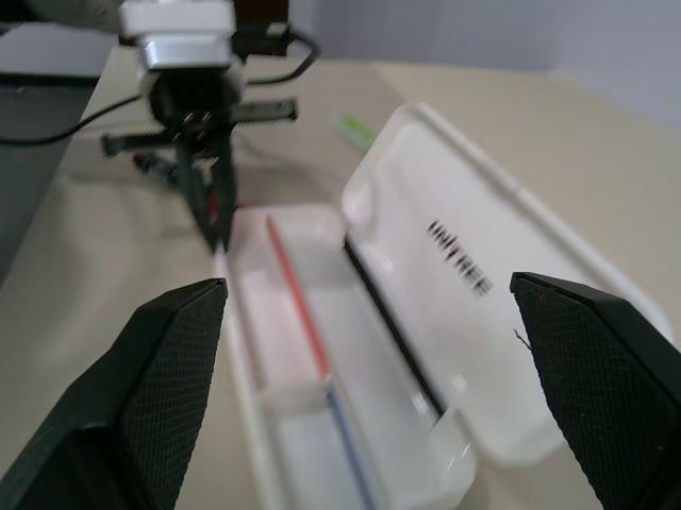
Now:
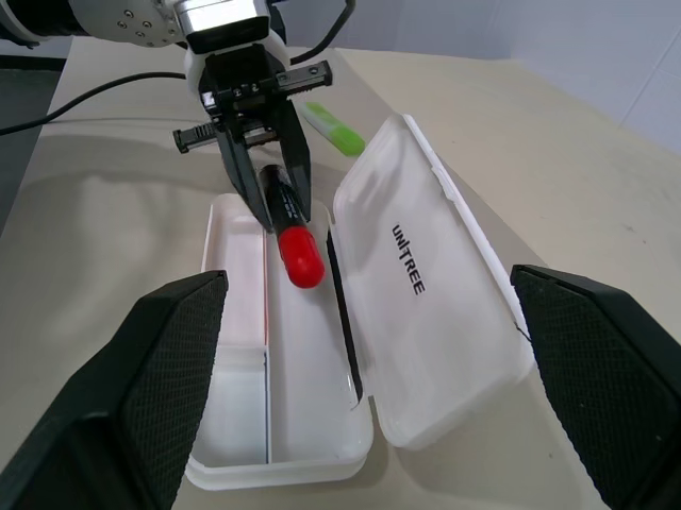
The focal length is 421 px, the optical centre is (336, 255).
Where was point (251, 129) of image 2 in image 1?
moved
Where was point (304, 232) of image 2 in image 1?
moved
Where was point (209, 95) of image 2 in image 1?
moved
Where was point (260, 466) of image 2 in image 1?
out of view
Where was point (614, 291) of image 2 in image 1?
on the gripper
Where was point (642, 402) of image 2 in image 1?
on the gripper
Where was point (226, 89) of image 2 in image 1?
moved
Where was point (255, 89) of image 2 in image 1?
moved
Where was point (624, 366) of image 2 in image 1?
on the gripper
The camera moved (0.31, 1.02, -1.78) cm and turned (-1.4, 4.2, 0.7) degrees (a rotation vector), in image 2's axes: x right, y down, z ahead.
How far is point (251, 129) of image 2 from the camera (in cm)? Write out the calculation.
Match in image 1: it moved, so can't triangulate
Depth by eye ~ 25.2 cm
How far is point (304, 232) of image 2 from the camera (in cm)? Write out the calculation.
Match in image 1: it moved, so can't triangulate
Depth by eye ~ 22.2 cm
